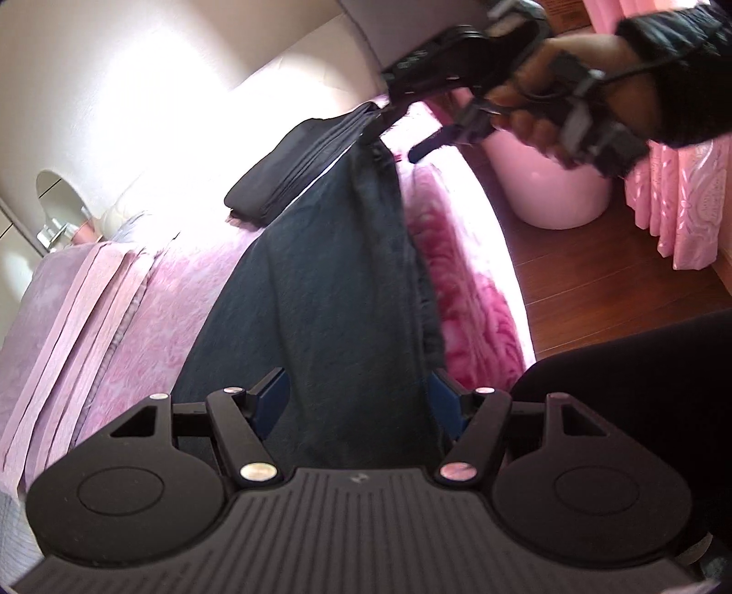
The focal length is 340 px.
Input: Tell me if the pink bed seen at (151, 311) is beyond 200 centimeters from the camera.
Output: no
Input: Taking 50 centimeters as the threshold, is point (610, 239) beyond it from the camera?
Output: yes
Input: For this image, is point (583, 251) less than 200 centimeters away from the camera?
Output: yes
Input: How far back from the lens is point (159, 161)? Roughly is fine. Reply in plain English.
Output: Its depth is about 103 centimeters.
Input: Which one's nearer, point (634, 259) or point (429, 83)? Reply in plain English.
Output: It's point (429, 83).
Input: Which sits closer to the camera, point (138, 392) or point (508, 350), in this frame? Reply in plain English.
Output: Point (508, 350), it seems.
